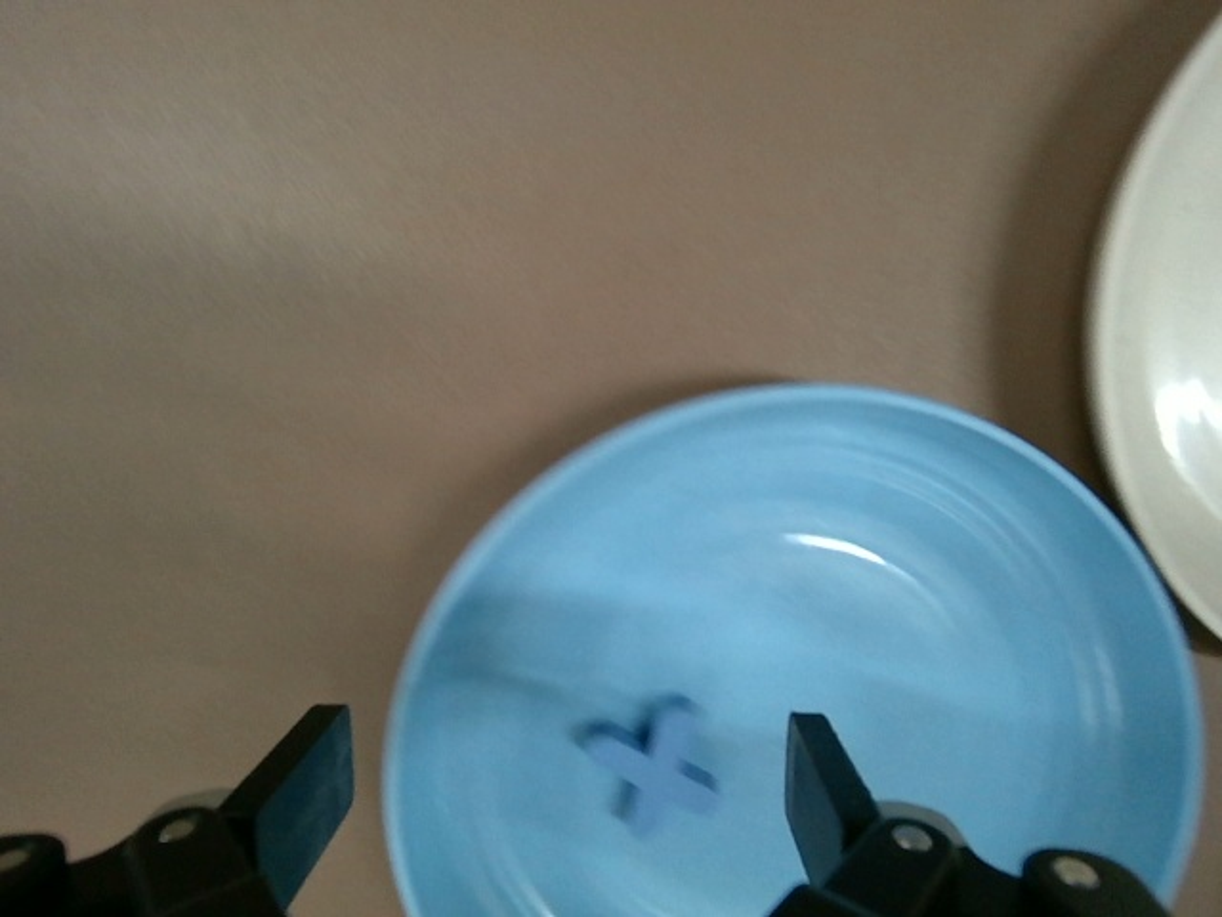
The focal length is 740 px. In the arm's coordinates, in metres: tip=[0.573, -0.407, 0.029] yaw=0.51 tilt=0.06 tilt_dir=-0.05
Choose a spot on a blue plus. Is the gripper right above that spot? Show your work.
Blue plus: at (652, 765)
Going straight down, the gripper lands at: (572, 691)
Offset right in the picture ≈ 0.021 m
Offset up in the picture ≈ -0.021 m
Picture right, in the arm's axes = (cos(yaw), sin(yaw)) = (cos(0.51), sin(0.51)) = (0.873, 0.488)
Picture up, in the arm's axes = (-sin(yaw), cos(yaw)) = (-0.488, 0.873)
Move = offset right × picture right + offset up × picture up = 0.021 × (0.873, 0.488) + (-0.021) × (-0.488, 0.873) = (0.029, -0.008) m
Goal = tip + move = (0.573, -0.407) + (0.029, -0.008) = (0.602, -0.415) m
Length of the move = √(0.029² + (-0.008)²) = 0.030 m
Lined up (within 0.02 m)? 0.030 ≥ 0.02, so no
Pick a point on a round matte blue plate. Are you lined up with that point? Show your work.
Round matte blue plate: at (854, 554)
Going straight down, the gripper lands at: (572, 691)
Offset right in the picture ≈ 0.075 m
Offset up in the picture ≈ 0.035 m
Picture right, in the arm's axes = (cos(yaw), sin(yaw)) = (cos(0.51), sin(0.51)) = (0.873, 0.488)
Picture up, in the arm's axes = (-sin(yaw), cos(yaw)) = (-0.488, 0.873)
Move = offset right × picture right + offset up × picture up = 0.075 × (0.873, 0.488) + 0.035 × (-0.488, 0.873) = (0.048, 0.067) m
Goal = tip + move = (0.573, -0.407) + (0.048, 0.067) = (0.621, -0.340) m
Length of the move = √(0.048² + 0.067²) = 0.082 m
Lined up (within 0.02 m)? 0.082 ≥ 0.02, so no
